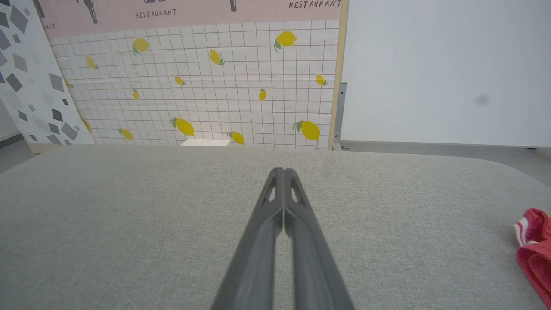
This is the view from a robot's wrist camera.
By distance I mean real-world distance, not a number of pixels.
Tell me the distance between the point at (124,193) and the point at (332,173).
Around 32.0 cm, point to point.
How far from the camera would you say the point at (332,173) is?
It's roughly 35.0 cm from the lens.
Do you think the point at (341,47) or the point at (344,133) is closer to the camera?
Pretty sure it's the point at (341,47).
Estimate how far from the lens the point at (498,204) is.
I'd estimate 27.9 cm.
farther from camera: the point at (41,246) than the point at (124,193)? True or false?
false
